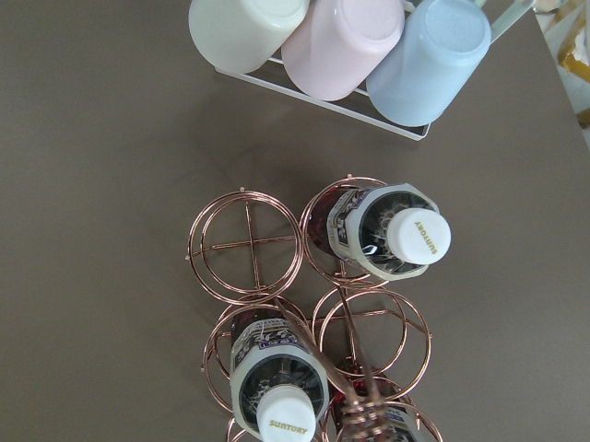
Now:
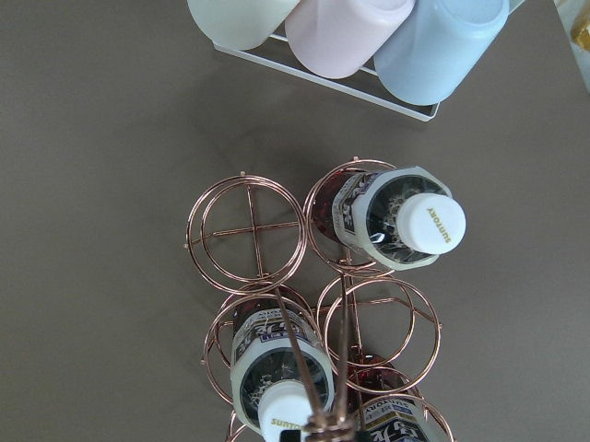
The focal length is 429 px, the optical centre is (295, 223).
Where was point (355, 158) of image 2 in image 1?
[349, 176]
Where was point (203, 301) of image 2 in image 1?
[202, 312]
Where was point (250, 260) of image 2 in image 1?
[247, 272]
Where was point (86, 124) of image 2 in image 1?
[93, 142]
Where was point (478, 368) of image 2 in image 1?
[470, 380]
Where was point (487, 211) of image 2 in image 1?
[477, 226]
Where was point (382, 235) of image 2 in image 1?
[374, 247]
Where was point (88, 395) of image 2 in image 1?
[90, 403]
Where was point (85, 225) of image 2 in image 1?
[90, 237]
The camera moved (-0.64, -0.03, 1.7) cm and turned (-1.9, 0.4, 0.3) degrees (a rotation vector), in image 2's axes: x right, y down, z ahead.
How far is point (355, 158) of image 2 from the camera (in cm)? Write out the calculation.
In image 1: (349, 176)
Lens distortion: small
With the camera's turn undone = (349, 176) rotated by (1.9, -0.4, -0.3) degrees = (346, 161)
Shift in x = 346 - 355 = -9 px, too small to triangulate
Depth by eye ≈ 41.3 cm
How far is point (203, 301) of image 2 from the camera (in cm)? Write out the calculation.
In image 1: (202, 312)
Lens distortion: small
With the camera's turn undone = (202, 312) rotated by (1.9, -0.4, -0.3) degrees = (200, 298)
Shift in x = 200 - 203 = -3 px, too small to triangulate
Depth by eye ≈ 42.0 cm
